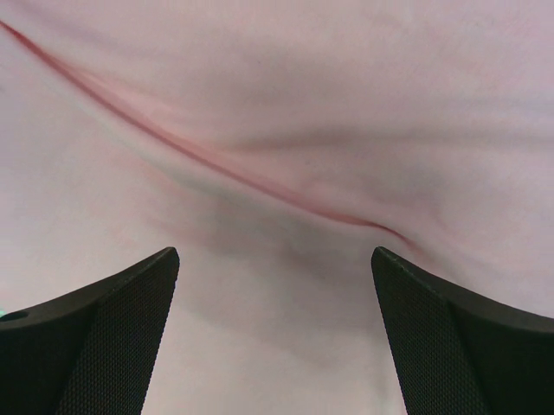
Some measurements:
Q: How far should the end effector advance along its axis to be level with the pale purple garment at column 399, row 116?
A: 55 millimetres
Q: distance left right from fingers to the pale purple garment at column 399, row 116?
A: right 58 millimetres
